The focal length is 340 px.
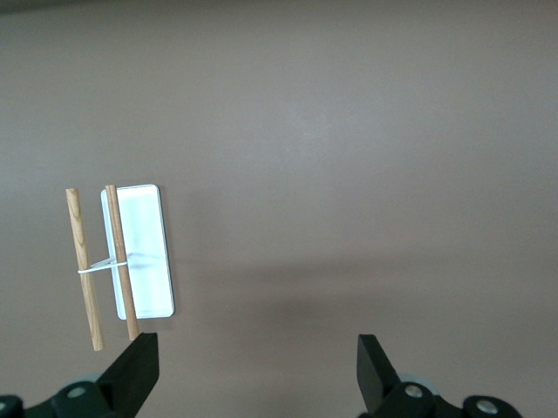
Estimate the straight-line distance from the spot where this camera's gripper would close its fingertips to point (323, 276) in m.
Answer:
0.424

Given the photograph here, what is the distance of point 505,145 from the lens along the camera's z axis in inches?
20.92

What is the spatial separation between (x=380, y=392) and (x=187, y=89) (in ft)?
1.860

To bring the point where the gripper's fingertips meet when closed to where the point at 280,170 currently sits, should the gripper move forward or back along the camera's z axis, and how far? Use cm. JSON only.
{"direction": "forward", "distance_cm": 40.5}

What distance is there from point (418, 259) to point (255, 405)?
15.36 inches

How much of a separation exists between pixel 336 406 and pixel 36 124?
74.0 cm

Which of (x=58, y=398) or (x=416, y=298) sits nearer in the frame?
(x=58, y=398)

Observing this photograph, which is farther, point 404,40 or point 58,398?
point 404,40

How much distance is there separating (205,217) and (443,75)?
454mm

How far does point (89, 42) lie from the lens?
22.93 inches

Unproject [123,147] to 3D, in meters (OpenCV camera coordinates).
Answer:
(-0.279, -0.115, 0.593)

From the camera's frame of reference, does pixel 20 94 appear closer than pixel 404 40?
No

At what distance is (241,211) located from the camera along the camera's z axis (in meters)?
0.582

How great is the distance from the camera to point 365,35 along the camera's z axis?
1.763 feet

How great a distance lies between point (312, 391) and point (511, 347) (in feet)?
1.124

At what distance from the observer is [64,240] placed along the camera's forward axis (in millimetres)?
619

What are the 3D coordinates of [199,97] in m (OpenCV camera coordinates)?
(-0.140, -0.195, 0.572)

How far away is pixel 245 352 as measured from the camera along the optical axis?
23.74 inches

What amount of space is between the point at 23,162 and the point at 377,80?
64.1cm

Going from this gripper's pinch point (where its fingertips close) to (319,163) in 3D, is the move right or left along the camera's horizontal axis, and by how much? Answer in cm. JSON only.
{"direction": "right", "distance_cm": 7.3}

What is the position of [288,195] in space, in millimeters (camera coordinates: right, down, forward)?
(11, -29, 572)

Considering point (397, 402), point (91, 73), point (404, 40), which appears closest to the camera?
point (397, 402)

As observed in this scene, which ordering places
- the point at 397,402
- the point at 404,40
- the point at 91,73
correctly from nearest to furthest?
the point at 397,402
the point at 404,40
the point at 91,73

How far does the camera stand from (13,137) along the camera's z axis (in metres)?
0.611

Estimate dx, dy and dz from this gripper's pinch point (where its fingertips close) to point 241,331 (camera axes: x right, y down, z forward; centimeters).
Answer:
(-6.2, 14.9, 43.6)

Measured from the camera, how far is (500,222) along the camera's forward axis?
542 millimetres

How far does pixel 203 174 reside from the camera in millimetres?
583
